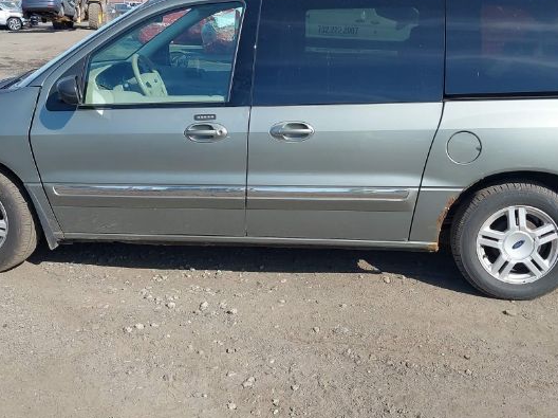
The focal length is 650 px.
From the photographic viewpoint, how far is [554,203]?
3.90 meters

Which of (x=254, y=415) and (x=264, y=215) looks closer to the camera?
(x=254, y=415)

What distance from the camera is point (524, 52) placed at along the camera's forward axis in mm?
3820

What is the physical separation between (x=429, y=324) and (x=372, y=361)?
55 centimetres

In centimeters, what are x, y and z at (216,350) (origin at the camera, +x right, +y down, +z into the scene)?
(-34, 76, 354)

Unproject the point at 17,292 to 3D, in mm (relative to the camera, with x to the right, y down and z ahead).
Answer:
(-1676, 531, 4189)

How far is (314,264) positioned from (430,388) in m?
1.55

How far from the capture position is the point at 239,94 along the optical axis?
3.92 metres

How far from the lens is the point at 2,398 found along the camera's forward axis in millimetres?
3148

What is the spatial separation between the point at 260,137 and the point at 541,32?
179cm

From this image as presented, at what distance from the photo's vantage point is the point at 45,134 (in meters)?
4.08

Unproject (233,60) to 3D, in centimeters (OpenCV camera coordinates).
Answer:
(-29, -92, 397)

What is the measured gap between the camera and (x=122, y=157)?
4.05 metres

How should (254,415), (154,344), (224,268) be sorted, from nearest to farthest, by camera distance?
(254,415) → (154,344) → (224,268)

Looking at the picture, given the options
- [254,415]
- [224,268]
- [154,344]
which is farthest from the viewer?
[224,268]

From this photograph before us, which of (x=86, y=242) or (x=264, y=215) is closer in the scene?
(x=264, y=215)

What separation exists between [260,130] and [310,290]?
1.09 metres

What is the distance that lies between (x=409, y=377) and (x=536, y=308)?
46.2 inches

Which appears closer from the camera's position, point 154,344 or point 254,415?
point 254,415

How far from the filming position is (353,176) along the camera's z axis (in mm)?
3913

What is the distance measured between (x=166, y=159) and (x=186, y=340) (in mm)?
1113

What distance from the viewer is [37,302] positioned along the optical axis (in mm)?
4068

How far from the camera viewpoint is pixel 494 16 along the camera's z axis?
3862mm
